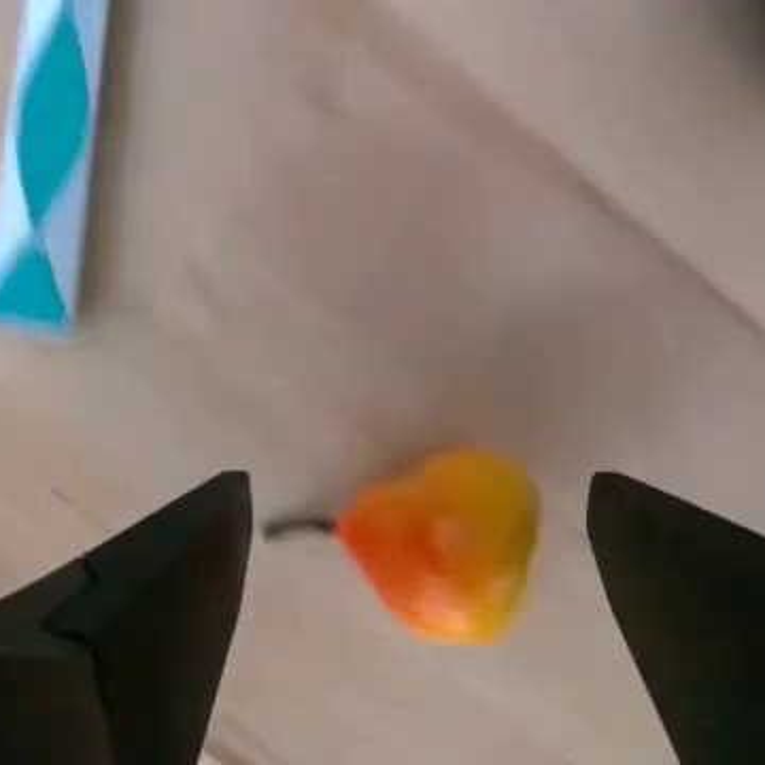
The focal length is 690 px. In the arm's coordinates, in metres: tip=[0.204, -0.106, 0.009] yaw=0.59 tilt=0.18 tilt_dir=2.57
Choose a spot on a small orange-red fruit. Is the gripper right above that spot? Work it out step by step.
Small orange-red fruit: at (447, 540)
Going straight down, the gripper lands at: (426, 506)
Offset right in the image ≈ 0.003 m
Offset up in the image ≈ -0.004 m
Image right, in the arm's axes = (cos(yaw), sin(yaw)) = (cos(0.59), sin(0.59)) = (0.831, 0.556)
Image up, in the arm's axes = (-sin(yaw), cos(yaw)) = (-0.556, 0.831)
Move = offset right * image right + offset up * image up = 0.003 * (0.831, 0.556) + (-0.004) * (-0.556, 0.831) = (0.005, -0.002) m
Target = tip + move = (0.204, -0.106) + (0.005, -0.002) = (0.209, -0.108) m
Distance to move = sqrt(0.005^2 + (-0.002)^2) = 0.005 m
Lined up (within 0.02 m)? 0.005 < 0.02, so yes
